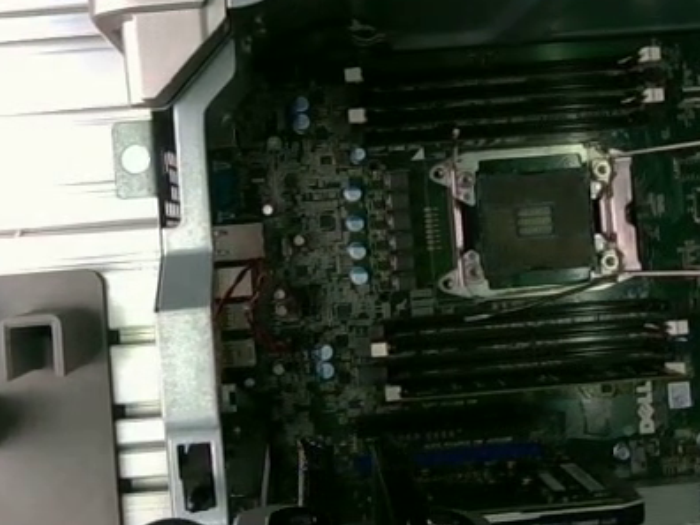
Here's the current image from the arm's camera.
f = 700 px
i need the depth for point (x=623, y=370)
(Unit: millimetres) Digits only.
360

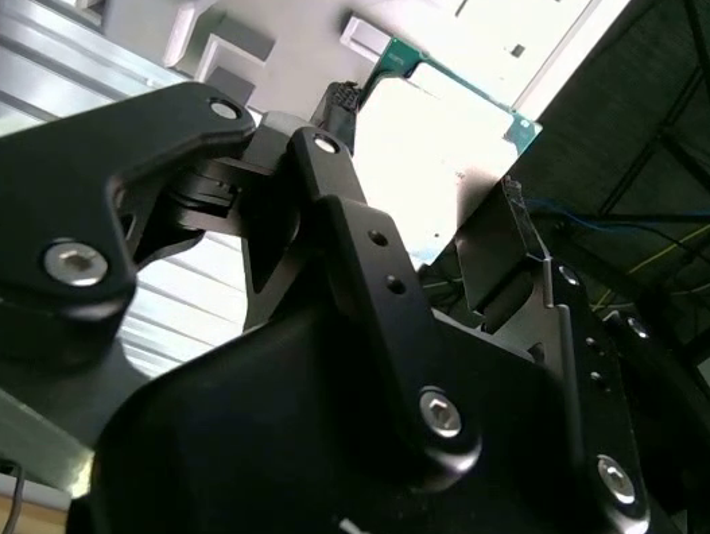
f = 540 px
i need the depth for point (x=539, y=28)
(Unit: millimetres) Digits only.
329

